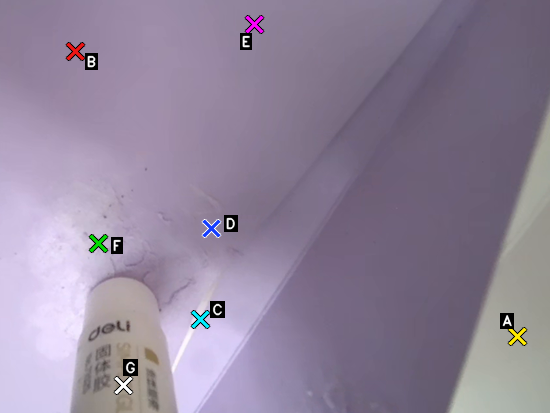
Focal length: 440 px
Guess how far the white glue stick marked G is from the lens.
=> 8.7 centimetres.
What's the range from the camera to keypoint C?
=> 13.8 centimetres.
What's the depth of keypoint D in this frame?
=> 13.0 centimetres.
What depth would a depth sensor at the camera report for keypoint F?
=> 12.4 centimetres.
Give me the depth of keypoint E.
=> 11.6 centimetres.
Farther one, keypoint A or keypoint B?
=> Keypoint A.
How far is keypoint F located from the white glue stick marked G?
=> 4.9 centimetres.
